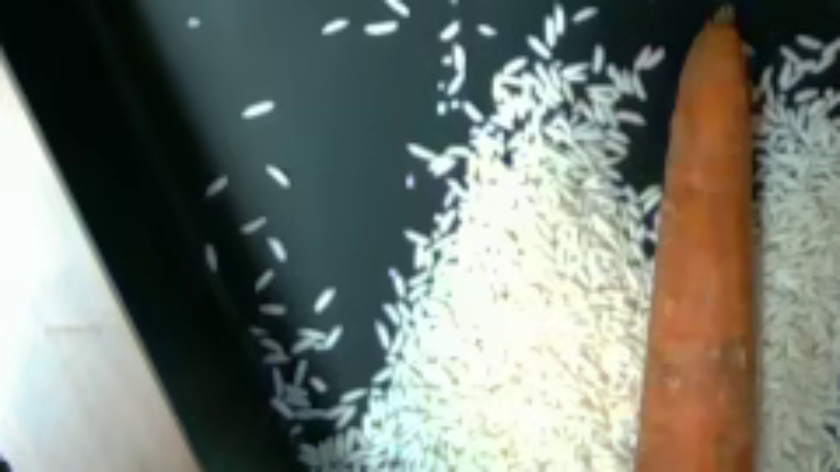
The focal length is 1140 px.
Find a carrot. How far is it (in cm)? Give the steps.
Position in the image: (701, 340)
Edge pixels: (656, 292), (754, 298)
Span in the image = sqrt((754 - 656)^2 + (298 - 292)^2) = 98 px
Real span ≈ 2.2 cm
Depth = focal length * real span / span in the image = 1140 * 2.2 / 98 = 25.6 cm
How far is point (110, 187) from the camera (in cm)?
24.1
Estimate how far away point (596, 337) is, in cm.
27.6
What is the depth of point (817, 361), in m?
0.283
